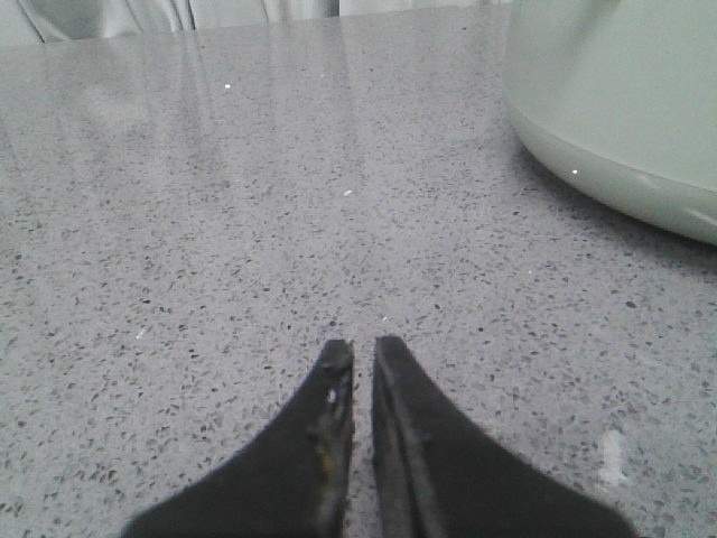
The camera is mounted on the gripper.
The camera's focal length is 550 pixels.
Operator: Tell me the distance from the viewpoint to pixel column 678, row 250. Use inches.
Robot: 8.6 inches
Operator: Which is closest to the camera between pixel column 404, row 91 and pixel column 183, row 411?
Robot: pixel column 183, row 411
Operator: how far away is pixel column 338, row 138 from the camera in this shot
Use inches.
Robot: 13.0 inches
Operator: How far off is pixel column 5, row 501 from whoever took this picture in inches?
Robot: 5.9 inches
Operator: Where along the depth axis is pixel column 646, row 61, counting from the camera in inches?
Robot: 6.6 inches
